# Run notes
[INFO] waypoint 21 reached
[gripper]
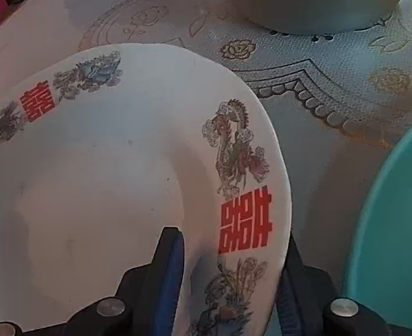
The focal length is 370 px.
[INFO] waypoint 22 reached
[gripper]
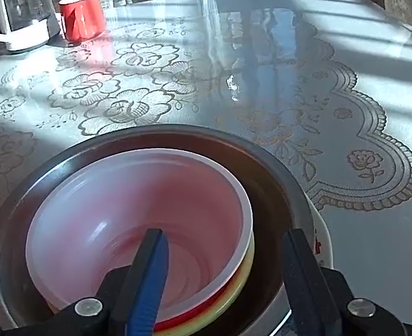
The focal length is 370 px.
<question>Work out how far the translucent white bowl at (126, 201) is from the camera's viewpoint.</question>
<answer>roughly 21.5 cm</answer>
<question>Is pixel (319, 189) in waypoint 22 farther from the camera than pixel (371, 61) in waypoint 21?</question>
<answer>yes</answer>
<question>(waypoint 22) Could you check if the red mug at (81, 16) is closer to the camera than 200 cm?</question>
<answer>yes</answer>
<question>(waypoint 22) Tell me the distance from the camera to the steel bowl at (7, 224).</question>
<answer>roughly 19.2 cm</answer>
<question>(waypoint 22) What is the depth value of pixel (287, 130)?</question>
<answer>roughly 35.7 cm</answer>
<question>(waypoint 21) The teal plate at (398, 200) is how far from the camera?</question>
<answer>roughly 12.3 cm</answer>
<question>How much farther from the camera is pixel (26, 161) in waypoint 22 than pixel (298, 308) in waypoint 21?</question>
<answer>29.5 cm</answer>
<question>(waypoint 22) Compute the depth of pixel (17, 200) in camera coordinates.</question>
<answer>roughly 20.5 cm</answer>
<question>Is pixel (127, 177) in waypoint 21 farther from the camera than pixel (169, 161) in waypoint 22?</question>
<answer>no</answer>
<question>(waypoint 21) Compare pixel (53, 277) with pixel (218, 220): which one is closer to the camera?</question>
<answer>pixel (218, 220)</answer>
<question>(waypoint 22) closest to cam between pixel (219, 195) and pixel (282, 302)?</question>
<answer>pixel (282, 302)</answer>
